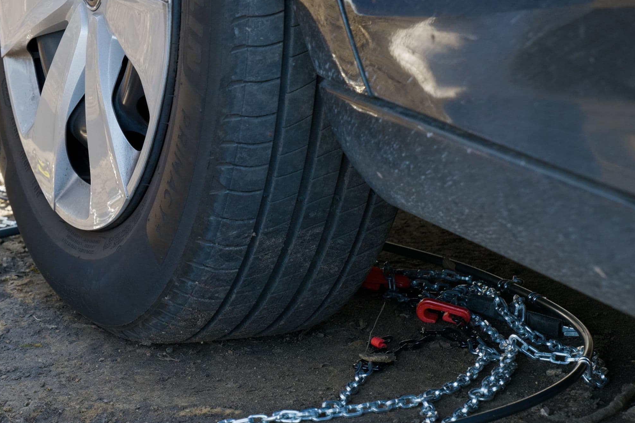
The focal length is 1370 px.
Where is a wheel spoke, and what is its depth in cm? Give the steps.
Pixel: (105, 125)
Edge pixels: (95, 14), (110, 218)
Size in the image = √((110 − 95)² + (218 − 14)²) = 205 px
Real size ≈ 16.1 cm
Depth = focal length × real size / size in the image = 1370 × 16.1 / 205 = 107.6 cm
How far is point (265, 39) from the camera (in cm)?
92.5
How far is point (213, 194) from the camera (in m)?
0.960
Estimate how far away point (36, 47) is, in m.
1.225
